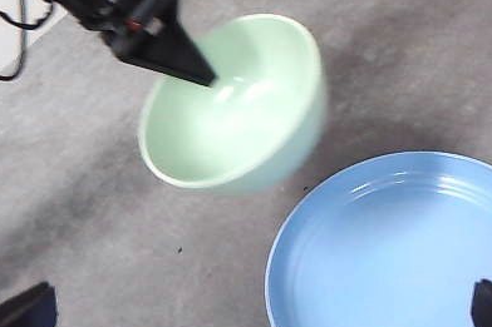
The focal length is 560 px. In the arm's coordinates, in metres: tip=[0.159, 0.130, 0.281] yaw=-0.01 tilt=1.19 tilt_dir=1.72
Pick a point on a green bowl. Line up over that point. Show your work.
Green bowl: at (234, 110)
Where the gripper would land: below the picture
Error right in the picture ≈ -0.091 m
Error up in the picture ≈ 0.288 m
Picture right, in the arm's axes = (cos(yaw), sin(yaw)) = (cos(-0.01), sin(-0.01)) = (1.000, -0.010)
Picture up, in the arm's axes = (-sin(yaw), cos(yaw)) = (0.010, 1.000)
Move = error right · picture right + error up · picture up = -0.091 · (1.000, -0.010) + 0.288 · (0.010, 1.000) = (-0.088, 0.289) m
Goal = tip + move = (0.159, 0.130) + (-0.088, 0.289) = (0.071, 0.419) m
Length of the move = √((-0.088)² + 0.289²) = 0.302 m
Lined up already (within 0.02 m)? 0.302 ≥ 0.02, so no
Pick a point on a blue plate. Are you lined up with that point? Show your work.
Blue plate: at (416, 285)
Where the gripper would land: below the picture
Error right in the picture ≈ 0.014 m
Error up in the picture ≈ 0.154 m
Picture right, in the arm's axes = (cos(yaw), sin(yaw)) = (cos(-0.01), sin(-0.01)) = (1.000, -0.010)
Picture up, in the arm's axes = (-sin(yaw), cos(yaw)) = (0.010, 1.000)
Move = error right · picture right + error up · picture up = 0.014 · (1.000, -0.010) + 0.154 · (0.010, 1.000) = (0.016, 0.154) m
Goal = tip + move = (0.159, 0.130) + (0.016, 0.154) = (0.175, 0.284) m
Length of the move = √(0.016² + 0.154²) = 0.155 m
Lined up (within 0.02 m)? 0.155 ≥ 0.02, so no
